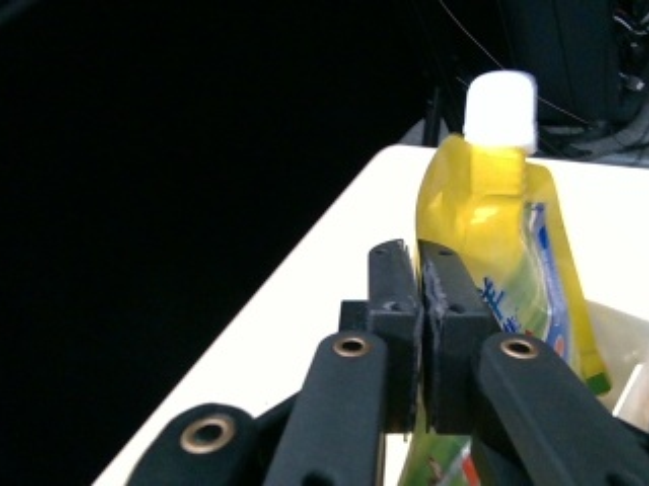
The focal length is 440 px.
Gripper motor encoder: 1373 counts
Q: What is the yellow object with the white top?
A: It is a soft plastic pouch with a screw-on style cap.
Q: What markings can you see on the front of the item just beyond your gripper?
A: It has a printed label with blue lettering and a blue and white design.
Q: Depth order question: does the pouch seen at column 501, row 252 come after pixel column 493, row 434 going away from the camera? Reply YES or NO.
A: YES
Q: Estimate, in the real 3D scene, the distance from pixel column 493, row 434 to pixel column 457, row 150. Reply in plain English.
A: About 3.3 in apart.
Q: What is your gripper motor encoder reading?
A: 1373 counts
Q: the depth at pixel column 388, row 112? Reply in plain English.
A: Close to 52.9 in.
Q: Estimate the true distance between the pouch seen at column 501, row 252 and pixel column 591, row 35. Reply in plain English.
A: approx 48.9 in
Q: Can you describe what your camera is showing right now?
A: My black gripper fingers are in front of a yellow pouch with a white cap, with a white tabletop around it and a dark background behind.
